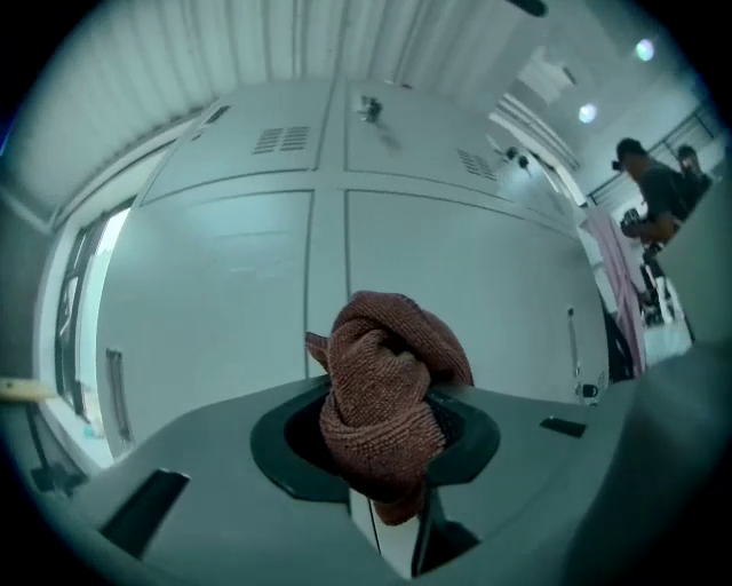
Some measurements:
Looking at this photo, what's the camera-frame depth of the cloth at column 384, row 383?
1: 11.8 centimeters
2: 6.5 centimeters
2
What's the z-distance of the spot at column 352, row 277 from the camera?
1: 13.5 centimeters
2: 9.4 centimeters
1
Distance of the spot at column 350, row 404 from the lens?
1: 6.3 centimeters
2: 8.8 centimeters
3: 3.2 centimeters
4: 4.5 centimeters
1
